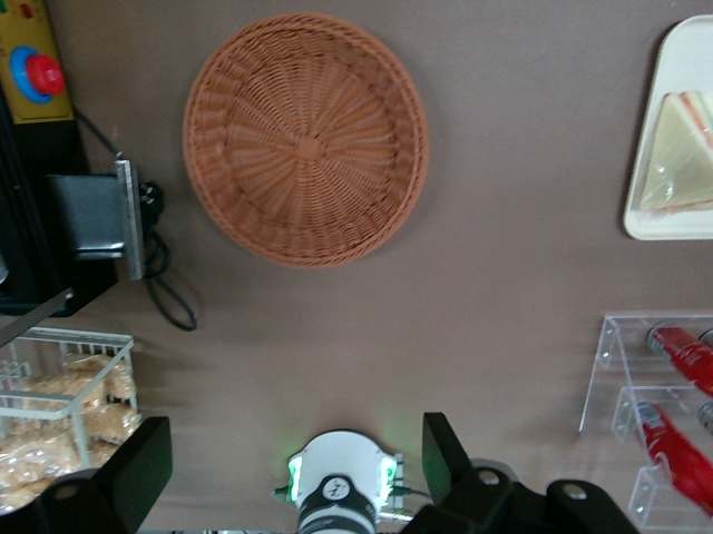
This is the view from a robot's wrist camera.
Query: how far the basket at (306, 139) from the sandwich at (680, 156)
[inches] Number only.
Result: 18.7
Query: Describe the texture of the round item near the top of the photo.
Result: It has a woven texture with strands radiating out from the centre.
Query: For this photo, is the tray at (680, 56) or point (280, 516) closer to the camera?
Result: tray at (680, 56)
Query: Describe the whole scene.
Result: Several containers are set out on a plain grey-brown surface, including a round woven one, a white wire one with wrapped food and a pale tray with a wrapped sandwich. Red drink containers lie in a rack on the right, and a box with a red button sits at the upper left. Black gripper parts and a white device with green lights show along the bottom.
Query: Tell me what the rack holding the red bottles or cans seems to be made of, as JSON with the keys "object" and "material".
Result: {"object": "rack", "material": "clear plastic"}
